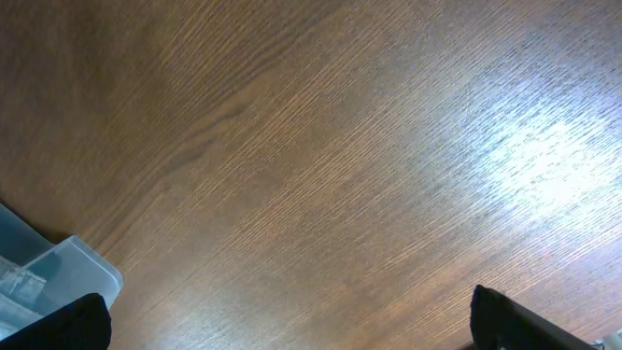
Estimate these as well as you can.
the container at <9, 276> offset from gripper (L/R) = left 20.7 cm
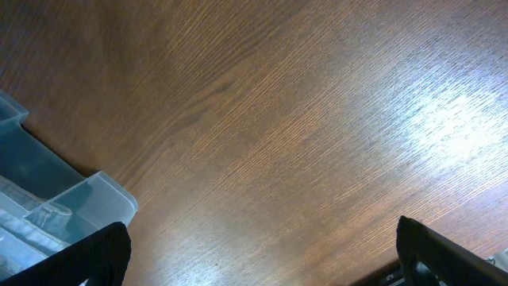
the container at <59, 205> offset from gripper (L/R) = left 20.6 cm
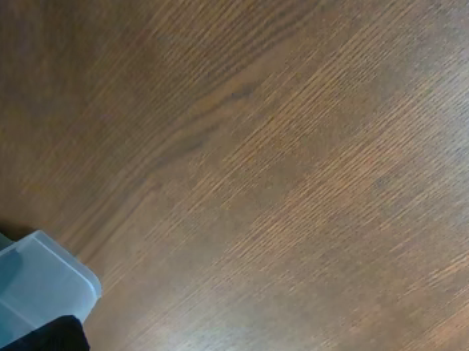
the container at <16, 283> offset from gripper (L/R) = left 20.4 cm
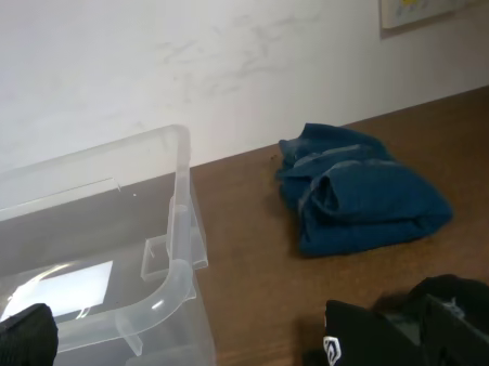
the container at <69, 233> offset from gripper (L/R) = left 20.0 cm
